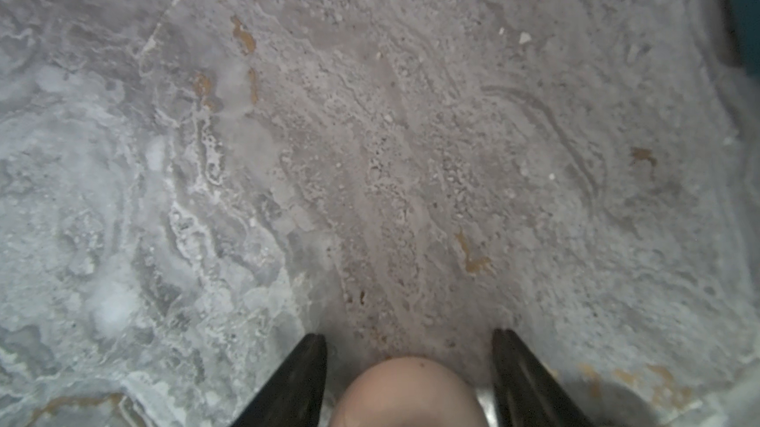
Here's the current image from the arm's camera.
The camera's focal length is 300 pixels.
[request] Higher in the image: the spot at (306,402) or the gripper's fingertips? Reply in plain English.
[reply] In the image, the gripper's fingertips appear higher than the spot at (306,402).
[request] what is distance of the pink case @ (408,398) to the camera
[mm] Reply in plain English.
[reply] I'd say 79 mm.
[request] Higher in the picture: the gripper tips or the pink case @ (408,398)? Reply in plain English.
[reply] The gripper tips are higher in the picture.
